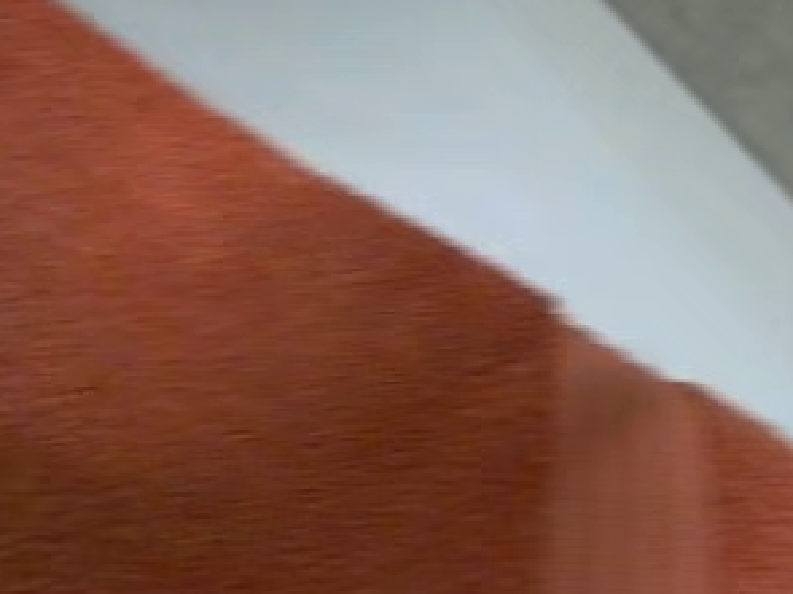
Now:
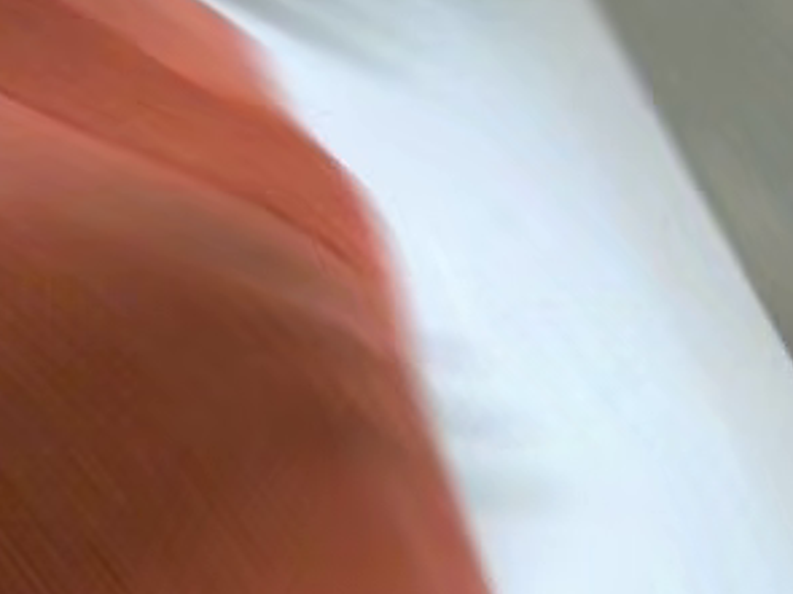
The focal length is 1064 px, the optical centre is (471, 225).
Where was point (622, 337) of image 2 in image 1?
[586, 272]
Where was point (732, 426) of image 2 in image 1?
[767, 347]
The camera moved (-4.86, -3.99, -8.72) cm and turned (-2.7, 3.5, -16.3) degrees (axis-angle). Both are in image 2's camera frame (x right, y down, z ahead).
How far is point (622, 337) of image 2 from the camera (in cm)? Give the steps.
Match in image 1: (586, 272)
Lens distortion: small
Without the rotation = (586, 272) rotated by (2.7, -3.5, 16.3) degrees = (511, 243)
Disparity in x = 511 - 622 = -111 px
Pixels from centre = 511 - 471 = 40 px
Depth = (focal length * move right - pixels from centre * move ahead) / disparity = (1064 * (-4.86) - 40 * (-8.72)) / (-111) = (-5171.04 - (-348.8)) / (-111) = -4822.24 / (-111) = 43.4 cm
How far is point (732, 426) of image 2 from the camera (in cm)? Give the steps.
Match in image 1: (767, 347)
Lens distortion: small
Without the rotation = (767, 347) rotated by (2.7, -3.5, 16.3) degrees = (659, 363)
Disparity in x = 659 - 732 = -73 px
Pixels from centre = 659 - 471 = 188 px
Depth = (focal length * move right - pixels from centre * move ahead) / disparity = (1064 * (-4.86) - 188 * (-8.72)) / (-73) = (-5171.04 - (-1639.36)) / (-73) = -3531.68 / (-73) = 48.4 cm
